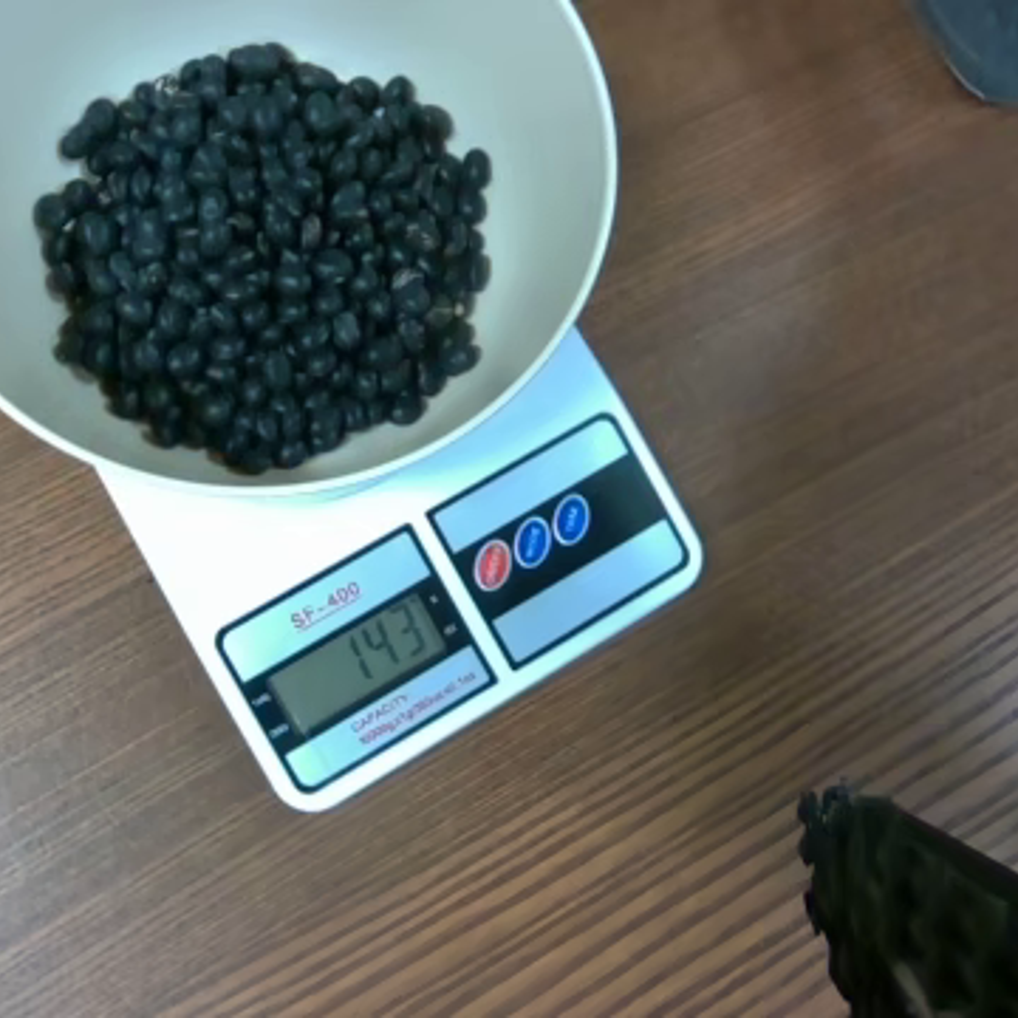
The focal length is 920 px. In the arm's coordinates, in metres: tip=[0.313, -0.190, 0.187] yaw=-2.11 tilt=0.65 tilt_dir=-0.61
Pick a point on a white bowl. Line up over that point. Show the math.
White bowl: at (9, 60)
Spot straight below the gripper: (367, 737)
Error right in the image ≈ -0.097 m
Error up in the image ≈ 0.173 m
Image right, in the arm's axes = (cos(yaw), sin(yaw)) = (cos(-2.11), sin(-2.11)) = (-0.513, -0.858)
Image up, in the arm's axes = (-sin(yaw), cos(yaw)) = (0.858, -0.513)
Move = error right × image right + error up × image up = -0.097 × (-0.513, -0.858) + 0.173 × (0.858, -0.513) = (0.198, -0.006) m
Goal = tip + move = (0.313, -0.190) + (0.198, -0.006) = (0.511, -0.196) m
Length of the move = √(0.198² + (-0.006)²) = 0.198 m
Lined up before moving (within 0.02 m)? 0.198 ≥ 0.02, so no
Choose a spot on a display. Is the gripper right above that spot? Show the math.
Display: at (391, 640)
Spot straight below the gripper: (367, 737)
Error right in the image ≈ 0.006 m
Error up in the image ≈ 0.028 m
Image right, in the arm's axes = (cos(yaw), sin(yaw)) = (cos(-2.11), sin(-2.11)) = (-0.513, -0.858)
Image up, in the arm's axes = (-sin(yaw), cos(yaw)) = (0.858, -0.513)
Move = error right × image right + error up × image up = 0.006 × (-0.513, -0.858) + 0.028 × (0.858, -0.513) = (0.021, -0.020) m
Goal = tip + move = (0.313, -0.190) + (0.021, -0.020) = (0.334, -0.210) m
Length of the move = √(0.021² + (-0.020)²) = 0.029 m
Lined up (within 0.02 m)? 0.029 ≥ 0.02, so no
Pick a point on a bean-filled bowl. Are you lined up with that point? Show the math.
Bean-filled bowl: at (253, 202)
Spot straight below the gripper: (367, 737)
Error right in the image ≈ -0.035 m
Error up in the image ≈ 0.148 m
Image right, in the arm's axes = (cos(yaw), sin(yaw)) = (cos(-2.11), sin(-2.11)) = (-0.513, -0.858)
Image up, in the arm's axes = (-sin(yaw), cos(yaw)) = (0.858, -0.513)
Move = error right × image right + error up × image up = -0.035 × (-0.513, -0.858) + 0.148 × (0.858, -0.513) = (0.145, -0.046) m
Goal = tip + move = (0.313, -0.190) + (0.145, -0.046) = (0.458, -0.236) m
Length of the move = √(0.145² + (-0.046)²) = 0.152 m
Lined up (within 0.02 m)? 0.152 ≥ 0.02, so no
